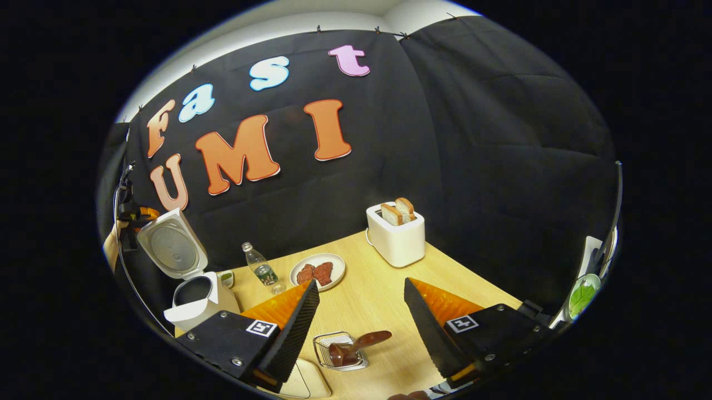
[INFO] camera-nearest of the point at (392, 194) and the point at (311, 81): the point at (311, 81)
[INFO] the point at (360, 85) vs the point at (404, 267) depth delta: 12 cm
[INFO] depth of the point at (317, 177): 69 cm
